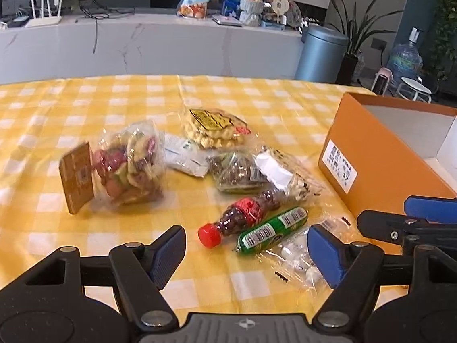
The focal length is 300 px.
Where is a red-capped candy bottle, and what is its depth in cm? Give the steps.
Location: (245, 213)
Edge pixels: (234, 203), (248, 229)
Span in pixels = sqrt((248 - 234)^2 + (229 - 203)^2) = 30 px
True span: about 2.7 cm
Distance from the camera = focal length * true span / span in pixels = 300 * 2.7 / 30 = 27.0 cm
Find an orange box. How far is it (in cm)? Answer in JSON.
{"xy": [386, 149], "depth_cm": 28.2}
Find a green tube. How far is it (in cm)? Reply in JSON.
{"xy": [259, 238], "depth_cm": 26.0}
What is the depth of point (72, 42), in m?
1.217
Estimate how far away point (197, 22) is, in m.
1.454
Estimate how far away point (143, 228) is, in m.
0.266
